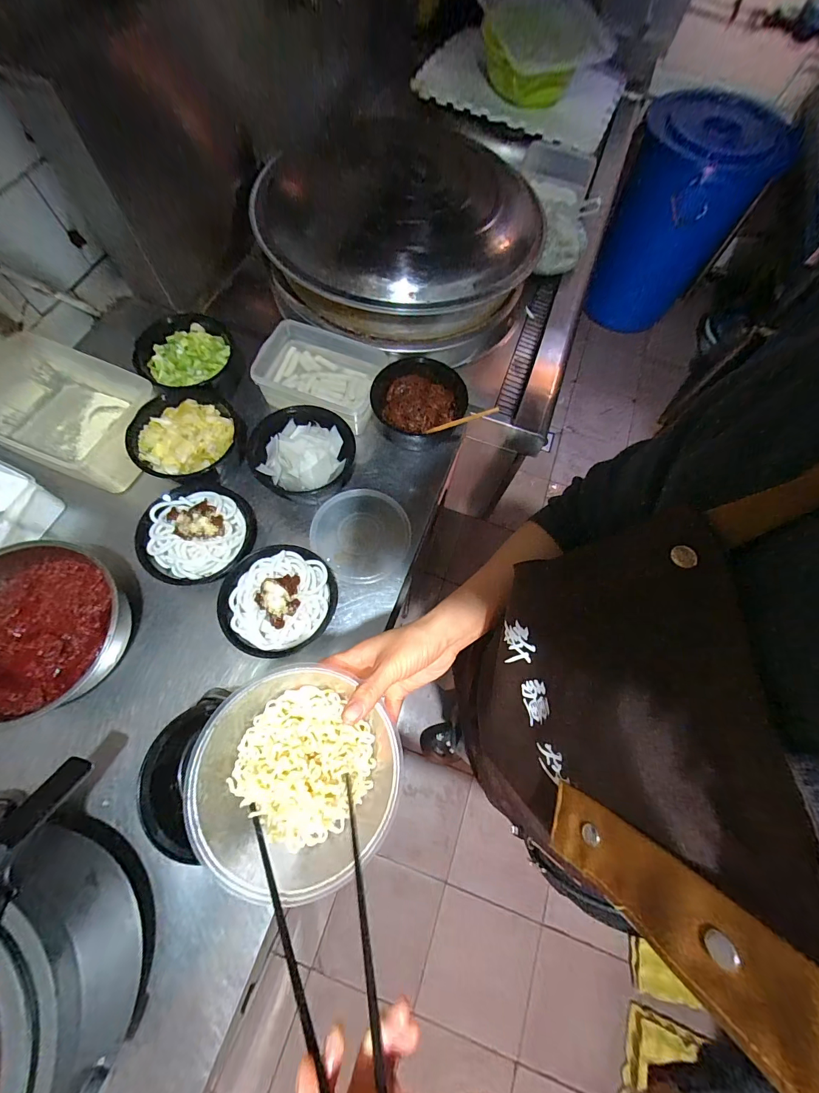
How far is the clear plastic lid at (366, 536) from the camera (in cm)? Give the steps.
Edge pixels: (309, 536), (411, 536)
True size ≈ 18.0 cm
Size in the image = 411 - 309 = 102 px
Focal length ≈ 380 px
Depth = focal length · true size / size in the image = 380 · 18.0 / 102 = 67.1 cm
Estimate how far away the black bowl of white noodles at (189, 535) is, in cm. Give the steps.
Edge pixels: (135, 535), (256, 535)
True size ≈ 19.6 cm
Size in the image = 256 - 135 = 121 px
Depth = focal length · true size / size in the image = 380 · 19.6 / 121 = 61.6 cm
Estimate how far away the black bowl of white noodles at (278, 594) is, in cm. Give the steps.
Edge pixels: (217, 602), (337, 602)
True size ≈ 18.7 cm
Size in the image = 337 - 217 = 120 px
Depth = focal length · true size / size in the image = 380 · 18.7 / 120 = 59.2 cm
